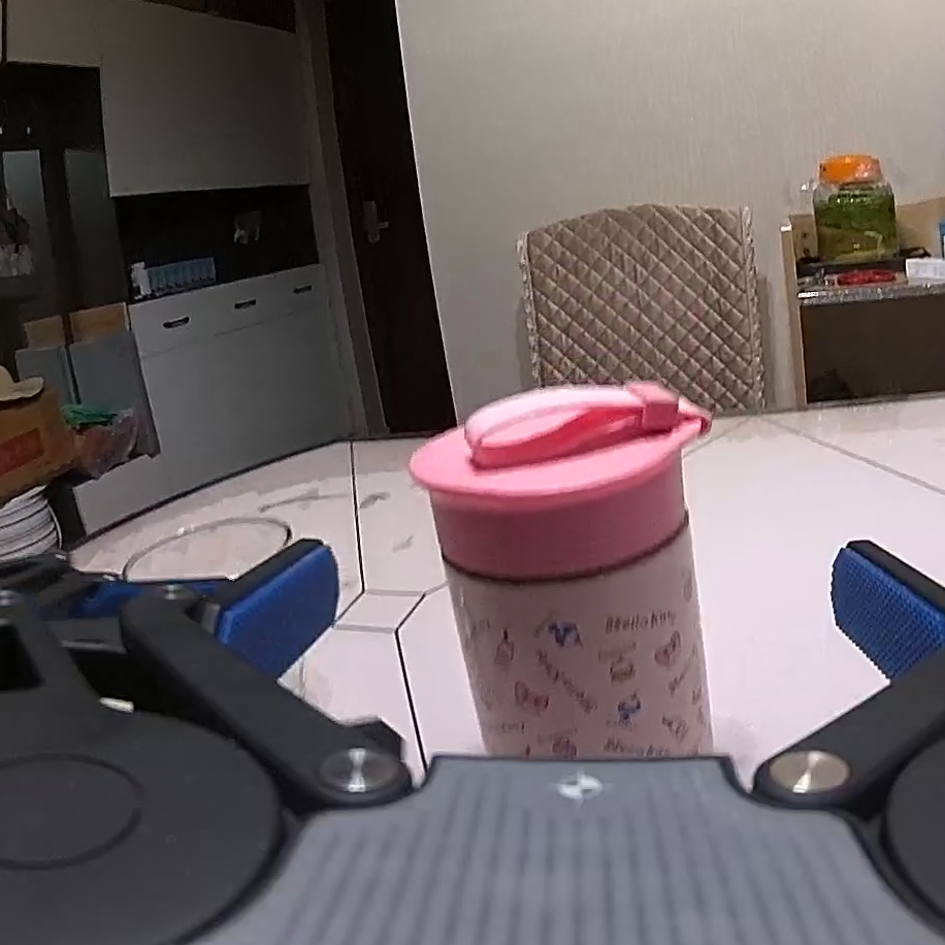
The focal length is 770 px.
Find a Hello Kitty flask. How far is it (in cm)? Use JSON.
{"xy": [559, 511], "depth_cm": 20.9}
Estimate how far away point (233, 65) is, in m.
2.570
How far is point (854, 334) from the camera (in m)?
1.331
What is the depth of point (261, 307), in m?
2.749
